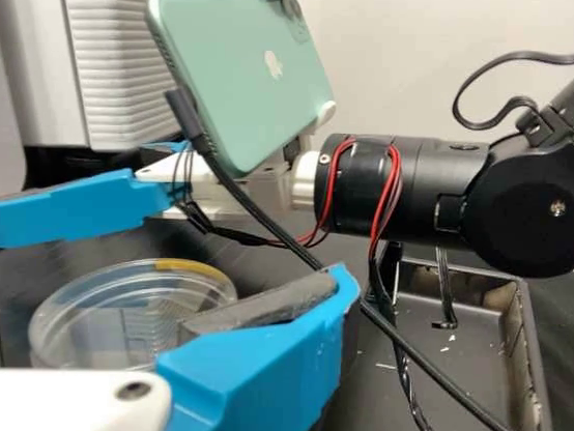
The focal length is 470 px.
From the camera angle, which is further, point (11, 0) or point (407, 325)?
point (407, 325)

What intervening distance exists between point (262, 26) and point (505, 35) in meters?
0.411

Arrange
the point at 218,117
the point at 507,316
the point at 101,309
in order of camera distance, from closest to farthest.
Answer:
1. the point at 218,117
2. the point at 101,309
3. the point at 507,316

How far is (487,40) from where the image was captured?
0.536 m

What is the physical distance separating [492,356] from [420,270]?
119 mm

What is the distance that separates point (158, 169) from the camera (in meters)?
0.278

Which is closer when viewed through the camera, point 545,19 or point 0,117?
point 0,117

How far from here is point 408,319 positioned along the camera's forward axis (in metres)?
0.504

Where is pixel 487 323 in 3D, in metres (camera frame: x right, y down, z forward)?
(0.216, 0.117, 0.503)

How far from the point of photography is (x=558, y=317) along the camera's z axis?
49.8 cm

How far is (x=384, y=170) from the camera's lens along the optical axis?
0.717 ft

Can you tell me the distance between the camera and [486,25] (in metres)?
0.531

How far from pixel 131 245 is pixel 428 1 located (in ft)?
1.431

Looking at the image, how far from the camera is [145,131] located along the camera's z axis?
0.418 meters

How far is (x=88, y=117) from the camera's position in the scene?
0.393 m

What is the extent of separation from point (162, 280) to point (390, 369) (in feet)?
0.901

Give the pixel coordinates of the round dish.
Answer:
(115, 313)

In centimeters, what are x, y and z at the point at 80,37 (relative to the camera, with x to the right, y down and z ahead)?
(-16.1, -13.8, 36.7)
